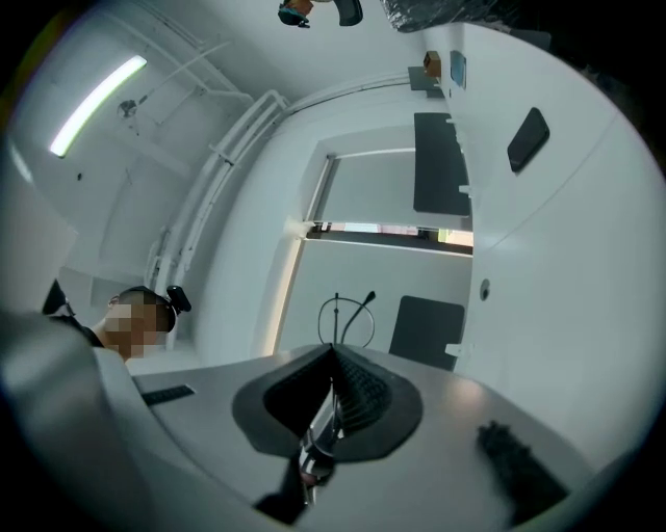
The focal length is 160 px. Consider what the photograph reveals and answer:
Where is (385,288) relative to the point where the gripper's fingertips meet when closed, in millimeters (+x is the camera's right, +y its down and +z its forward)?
(256, 57, 640)

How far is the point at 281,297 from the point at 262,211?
687 mm

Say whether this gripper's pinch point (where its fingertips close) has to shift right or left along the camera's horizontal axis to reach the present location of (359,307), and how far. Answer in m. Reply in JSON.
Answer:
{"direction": "right", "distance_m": 0.131}

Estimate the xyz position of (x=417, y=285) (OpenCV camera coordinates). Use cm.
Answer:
(39.0, 9.1, 68.7)

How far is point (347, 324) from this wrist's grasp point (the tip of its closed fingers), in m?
0.719

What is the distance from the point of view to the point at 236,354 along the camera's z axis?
0.872m

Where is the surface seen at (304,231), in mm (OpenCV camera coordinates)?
(-226, -257, 1128)

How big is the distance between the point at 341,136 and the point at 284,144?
0.739m

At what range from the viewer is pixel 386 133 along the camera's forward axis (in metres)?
0.888

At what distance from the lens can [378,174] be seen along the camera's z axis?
99.0cm

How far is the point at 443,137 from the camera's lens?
0.579 meters

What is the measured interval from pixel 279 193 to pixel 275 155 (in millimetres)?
701

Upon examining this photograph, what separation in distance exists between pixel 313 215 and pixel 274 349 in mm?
980

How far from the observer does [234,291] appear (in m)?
1.034

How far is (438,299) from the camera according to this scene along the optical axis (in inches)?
24.83

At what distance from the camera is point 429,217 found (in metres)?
0.768

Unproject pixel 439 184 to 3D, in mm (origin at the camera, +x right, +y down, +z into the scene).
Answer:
(444, -348, 549)

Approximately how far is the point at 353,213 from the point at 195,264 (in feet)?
5.480

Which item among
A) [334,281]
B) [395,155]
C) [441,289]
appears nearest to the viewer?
[441,289]

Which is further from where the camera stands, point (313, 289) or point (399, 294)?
point (313, 289)

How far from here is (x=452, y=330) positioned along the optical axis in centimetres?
43.2

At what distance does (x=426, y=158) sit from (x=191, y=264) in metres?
2.118

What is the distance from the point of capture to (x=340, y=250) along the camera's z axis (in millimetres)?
906

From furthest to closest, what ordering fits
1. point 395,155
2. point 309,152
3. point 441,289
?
point 309,152 → point 395,155 → point 441,289

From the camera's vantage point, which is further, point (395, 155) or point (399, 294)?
point (395, 155)

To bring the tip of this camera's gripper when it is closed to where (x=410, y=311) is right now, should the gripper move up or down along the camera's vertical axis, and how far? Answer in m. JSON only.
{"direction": "down", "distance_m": 0.105}

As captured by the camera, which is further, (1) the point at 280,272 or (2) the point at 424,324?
(1) the point at 280,272
